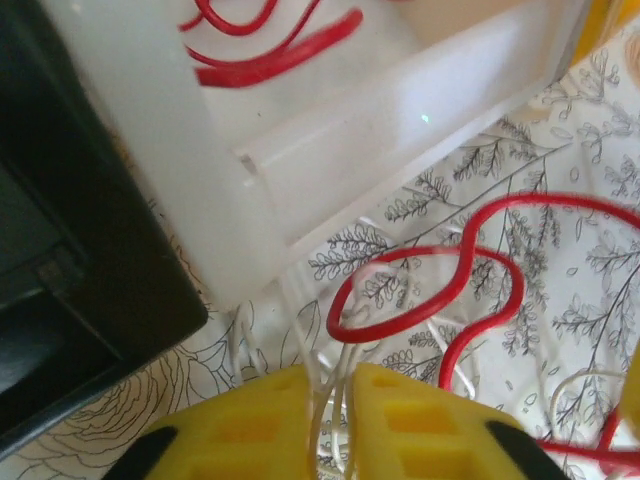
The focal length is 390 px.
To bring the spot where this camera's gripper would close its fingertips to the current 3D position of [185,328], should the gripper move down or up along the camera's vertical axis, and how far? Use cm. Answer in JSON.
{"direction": "up", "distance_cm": 2.0}

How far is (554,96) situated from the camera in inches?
6.25

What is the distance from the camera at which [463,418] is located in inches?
2.56

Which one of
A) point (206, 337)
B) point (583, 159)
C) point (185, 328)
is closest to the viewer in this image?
point (185, 328)

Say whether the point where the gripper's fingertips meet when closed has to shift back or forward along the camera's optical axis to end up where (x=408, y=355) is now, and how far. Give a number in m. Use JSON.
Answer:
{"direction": "forward", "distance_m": 0.021}

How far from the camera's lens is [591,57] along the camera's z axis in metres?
0.17

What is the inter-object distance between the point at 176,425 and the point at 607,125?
197mm

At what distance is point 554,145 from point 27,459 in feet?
0.62

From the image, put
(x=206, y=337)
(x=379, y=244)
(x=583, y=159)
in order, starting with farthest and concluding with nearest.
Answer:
(x=583, y=159), (x=379, y=244), (x=206, y=337)

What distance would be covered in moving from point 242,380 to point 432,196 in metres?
0.08

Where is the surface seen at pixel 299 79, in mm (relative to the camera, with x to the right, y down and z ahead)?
(-7, -49, 118)

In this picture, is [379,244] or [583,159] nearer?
[379,244]

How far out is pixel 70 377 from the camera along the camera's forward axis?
0.06 m

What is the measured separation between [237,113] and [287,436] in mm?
84

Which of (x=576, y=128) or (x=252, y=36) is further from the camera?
(x=576, y=128)

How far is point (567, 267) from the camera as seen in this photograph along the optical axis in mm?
143

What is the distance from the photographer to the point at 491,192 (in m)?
0.14

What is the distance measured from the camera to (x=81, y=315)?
0.05m

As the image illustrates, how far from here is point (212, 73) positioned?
0.359 ft

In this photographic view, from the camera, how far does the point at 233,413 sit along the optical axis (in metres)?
0.07

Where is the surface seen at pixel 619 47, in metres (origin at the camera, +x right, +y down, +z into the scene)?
(0.139, -0.090, 0.181)

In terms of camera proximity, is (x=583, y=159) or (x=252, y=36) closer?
(x=252, y=36)

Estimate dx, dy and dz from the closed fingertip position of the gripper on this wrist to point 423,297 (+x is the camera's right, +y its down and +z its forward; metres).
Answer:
(0.029, -0.017, 0.026)

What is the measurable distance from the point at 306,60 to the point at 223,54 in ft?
0.08

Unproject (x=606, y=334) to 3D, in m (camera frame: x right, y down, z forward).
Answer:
(0.105, 0.035, 0.143)

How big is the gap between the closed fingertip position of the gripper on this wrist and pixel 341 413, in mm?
16

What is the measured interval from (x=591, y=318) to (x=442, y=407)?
0.10 metres
